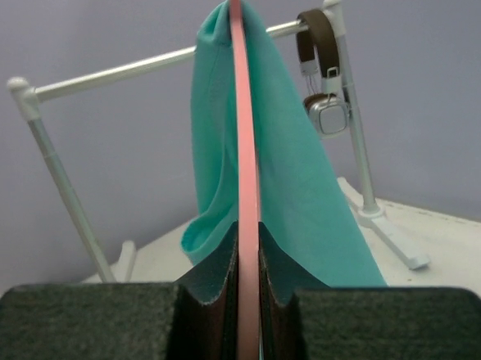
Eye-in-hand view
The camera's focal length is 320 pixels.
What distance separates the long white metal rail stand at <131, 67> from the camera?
roughly 53 cm
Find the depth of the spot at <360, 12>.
roughly 66 cm
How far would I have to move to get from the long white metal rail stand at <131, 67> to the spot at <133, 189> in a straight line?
roughly 41 cm
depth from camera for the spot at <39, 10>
roughly 66 cm
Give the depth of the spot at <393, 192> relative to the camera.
roughly 77 cm
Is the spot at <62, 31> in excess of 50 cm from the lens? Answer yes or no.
yes
